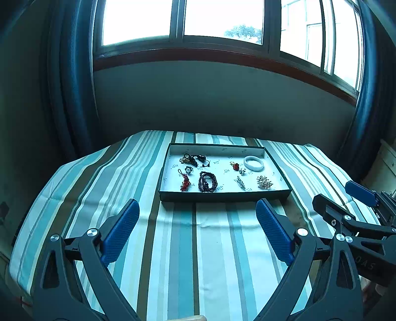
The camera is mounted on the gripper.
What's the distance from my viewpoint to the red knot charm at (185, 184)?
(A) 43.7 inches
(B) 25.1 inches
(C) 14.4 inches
C
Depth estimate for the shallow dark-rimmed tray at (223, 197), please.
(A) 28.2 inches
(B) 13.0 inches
B
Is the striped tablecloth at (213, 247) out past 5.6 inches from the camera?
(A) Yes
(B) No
A
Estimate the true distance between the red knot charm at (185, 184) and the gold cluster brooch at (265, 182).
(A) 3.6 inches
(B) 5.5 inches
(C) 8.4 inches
C
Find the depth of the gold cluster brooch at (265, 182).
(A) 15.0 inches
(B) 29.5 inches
A
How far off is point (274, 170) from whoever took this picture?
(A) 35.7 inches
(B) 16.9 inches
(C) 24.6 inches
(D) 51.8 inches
B
